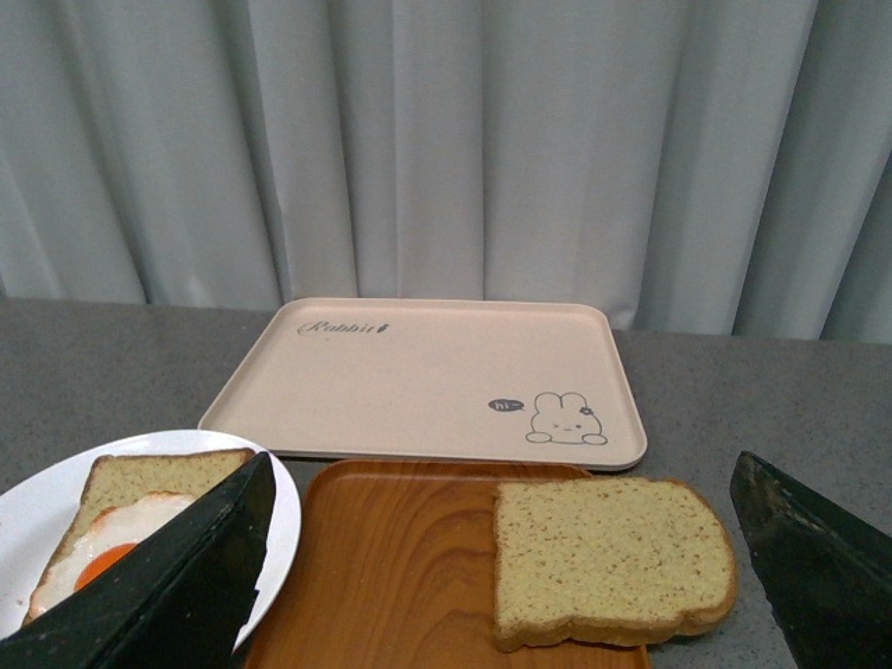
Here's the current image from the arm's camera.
Please give the horizontal and the vertical move that line up the jaws with the slice located at 608,560. Measure in cm.
Answer:
Right 8.9 centimetres, then down 21.1 centimetres
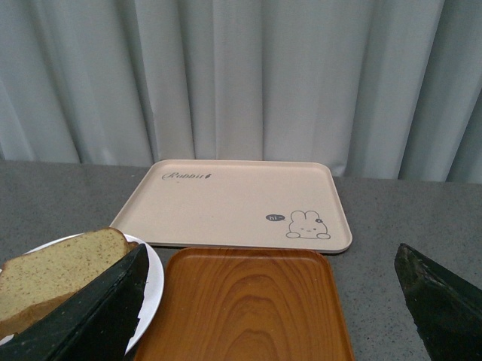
Please give the horizontal and the vertical move that line up the jaws with the slice located at 38,280. Measure in cm.
Answer:
Left 22.5 centimetres, then down 17.7 centimetres
